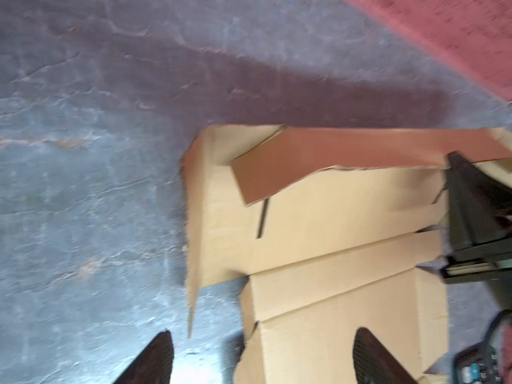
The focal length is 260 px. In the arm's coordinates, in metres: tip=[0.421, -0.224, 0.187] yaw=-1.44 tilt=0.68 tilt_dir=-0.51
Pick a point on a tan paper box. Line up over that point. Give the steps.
Tan paper box: at (335, 224)
Going straight down, the gripper lands at: (187, 263)
Gap right in the picture: about 0.158 m
Gap up in the picture: about 0.032 m
Picture right, in the arm's axes = (cos(yaw), sin(yaw)) = (cos(-1.44), sin(-1.44)) = (0.130, -0.991)
Picture up, in the arm's axes = (-sin(yaw), cos(yaw)) = (0.991, 0.130)
Move = gap right * picture right + gap up * picture up = 0.158 * (0.130, -0.991) + 0.032 * (0.991, 0.130) = (0.052, -0.152) m
Target = tip + move = (0.421, -0.224) + (0.052, -0.152) = (0.473, -0.376) m
Distance to move = sqrt(0.052^2 + (-0.152)^2) = 0.161 m
Lined up already (within 0.02 m)? 0.161 >= 0.02, so no
